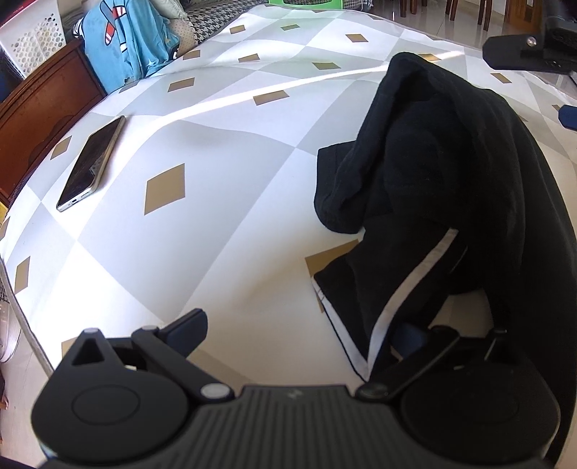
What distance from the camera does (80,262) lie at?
0.676 ft

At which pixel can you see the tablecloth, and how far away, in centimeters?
(223,231), 20.3 centimeters

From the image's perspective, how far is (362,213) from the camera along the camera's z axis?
0.19 metres

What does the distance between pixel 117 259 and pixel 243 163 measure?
14.4 centimetres

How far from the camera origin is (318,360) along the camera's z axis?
0.16 m

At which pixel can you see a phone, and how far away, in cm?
(92, 165), 25.3 cm

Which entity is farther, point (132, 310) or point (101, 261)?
point (101, 261)

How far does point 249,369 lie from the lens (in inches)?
6.33

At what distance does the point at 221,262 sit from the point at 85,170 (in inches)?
9.44

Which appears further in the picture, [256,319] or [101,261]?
[101,261]

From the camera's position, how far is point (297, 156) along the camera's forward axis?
0.781 ft

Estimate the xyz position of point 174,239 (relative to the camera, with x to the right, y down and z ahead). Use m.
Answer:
(-0.096, -0.008, 0.201)

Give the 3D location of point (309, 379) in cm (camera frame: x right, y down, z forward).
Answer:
(1.0, 8.2, 15.6)

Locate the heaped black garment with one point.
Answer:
(433,188)

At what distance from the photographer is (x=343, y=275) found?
17.5 centimetres

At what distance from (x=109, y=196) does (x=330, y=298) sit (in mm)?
244

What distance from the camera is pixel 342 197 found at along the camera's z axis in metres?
0.18

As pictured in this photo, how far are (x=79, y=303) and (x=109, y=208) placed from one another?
0.10m

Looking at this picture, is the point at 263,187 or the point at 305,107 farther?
the point at 305,107

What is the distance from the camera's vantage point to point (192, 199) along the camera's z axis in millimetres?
216
